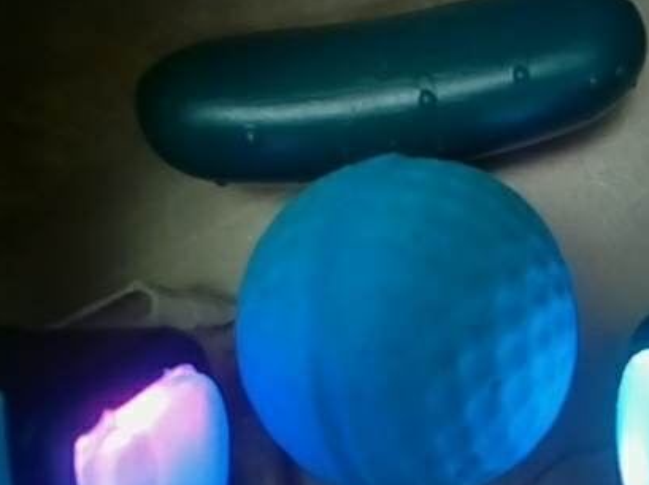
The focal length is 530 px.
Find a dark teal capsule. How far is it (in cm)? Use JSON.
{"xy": [395, 81], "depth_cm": 7.2}
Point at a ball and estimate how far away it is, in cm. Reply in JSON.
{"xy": [407, 333], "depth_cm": 5.8}
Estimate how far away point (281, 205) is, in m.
0.088
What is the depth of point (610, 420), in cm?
7.9
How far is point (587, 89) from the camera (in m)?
0.072
